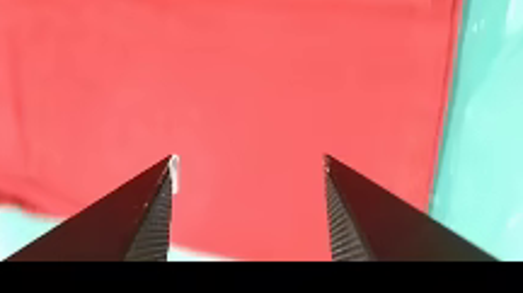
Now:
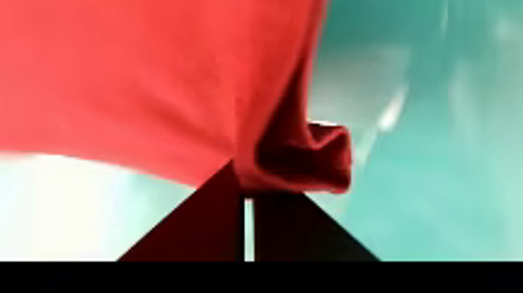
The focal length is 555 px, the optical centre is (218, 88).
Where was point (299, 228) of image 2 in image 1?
on the gripper
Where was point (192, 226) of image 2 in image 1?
on the gripper
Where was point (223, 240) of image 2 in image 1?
on the gripper
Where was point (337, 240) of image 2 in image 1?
on the gripper
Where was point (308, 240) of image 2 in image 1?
on the gripper
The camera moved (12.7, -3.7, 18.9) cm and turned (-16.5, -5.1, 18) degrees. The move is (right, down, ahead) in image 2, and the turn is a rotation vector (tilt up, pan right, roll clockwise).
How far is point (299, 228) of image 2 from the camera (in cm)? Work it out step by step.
Match in image 1: it moves with the camera, so can't triangulate
Depth by eye ~ 11.7 cm
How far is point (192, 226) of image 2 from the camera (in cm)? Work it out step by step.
Match in image 1: it moves with the camera, so can't triangulate
Depth by eye ~ 11.7 cm
